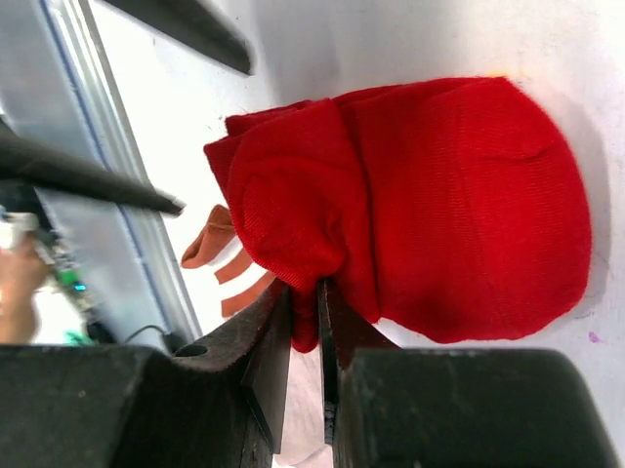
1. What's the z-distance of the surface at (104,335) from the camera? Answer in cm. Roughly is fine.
~73 cm
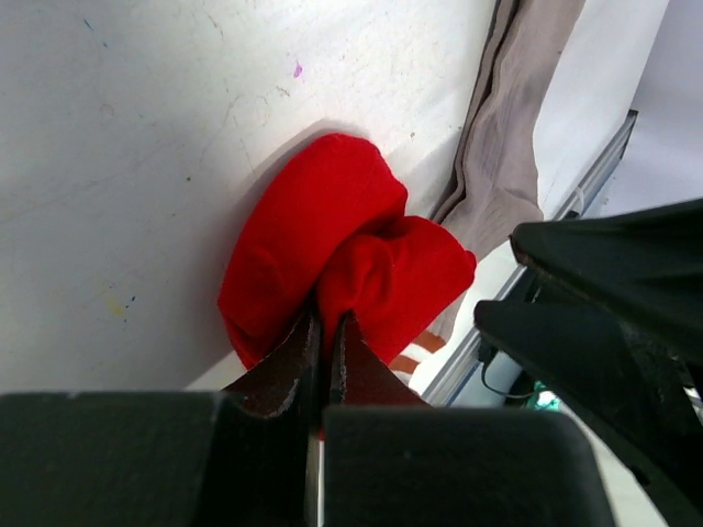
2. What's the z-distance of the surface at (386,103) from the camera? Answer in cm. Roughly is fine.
~15 cm
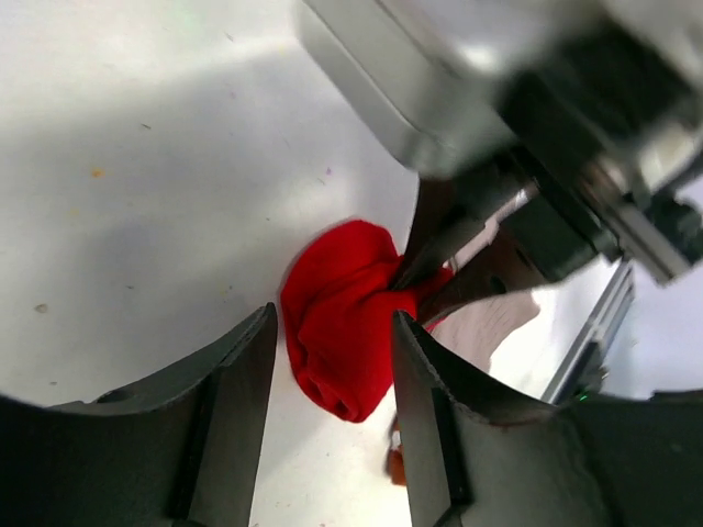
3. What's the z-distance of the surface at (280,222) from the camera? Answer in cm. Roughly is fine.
~18 cm
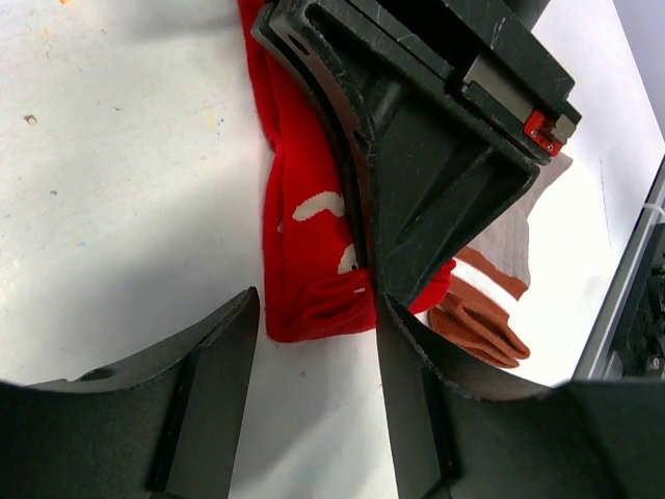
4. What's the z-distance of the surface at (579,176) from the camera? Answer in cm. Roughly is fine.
~35 cm
